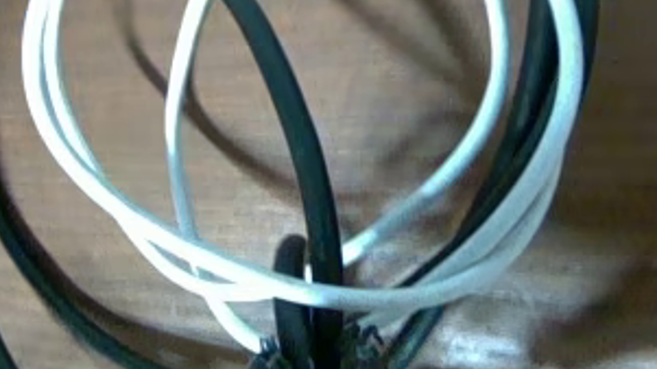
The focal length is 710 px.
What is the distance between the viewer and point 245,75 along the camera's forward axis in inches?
5.80

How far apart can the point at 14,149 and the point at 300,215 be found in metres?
0.080

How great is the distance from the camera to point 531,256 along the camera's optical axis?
13.0cm

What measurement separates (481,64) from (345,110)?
2.7 centimetres

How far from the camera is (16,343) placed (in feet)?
0.594

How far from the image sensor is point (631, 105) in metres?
0.121

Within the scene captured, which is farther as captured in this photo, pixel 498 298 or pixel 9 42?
pixel 9 42

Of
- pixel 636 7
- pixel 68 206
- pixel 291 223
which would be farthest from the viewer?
pixel 68 206

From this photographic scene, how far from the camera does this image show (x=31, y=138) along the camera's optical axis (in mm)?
171

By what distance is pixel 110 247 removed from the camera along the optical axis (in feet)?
0.544

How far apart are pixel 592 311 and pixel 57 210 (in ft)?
0.400

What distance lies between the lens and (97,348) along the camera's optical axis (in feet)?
0.549

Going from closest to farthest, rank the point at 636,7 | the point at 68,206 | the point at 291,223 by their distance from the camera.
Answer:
1. the point at 636,7
2. the point at 291,223
3. the point at 68,206

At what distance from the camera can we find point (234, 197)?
152 mm

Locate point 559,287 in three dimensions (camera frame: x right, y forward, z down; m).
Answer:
(0.041, 0.128, 0.018)

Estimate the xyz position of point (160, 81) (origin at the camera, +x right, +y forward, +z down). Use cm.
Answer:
(-3.8, 15.6, -2.3)

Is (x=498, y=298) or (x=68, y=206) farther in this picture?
(x=68, y=206)

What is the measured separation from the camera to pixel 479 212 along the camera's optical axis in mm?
116

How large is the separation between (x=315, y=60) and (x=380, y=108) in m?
0.017

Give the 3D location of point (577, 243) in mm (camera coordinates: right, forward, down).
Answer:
(43, 126, 10)

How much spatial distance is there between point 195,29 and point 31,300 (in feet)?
0.274
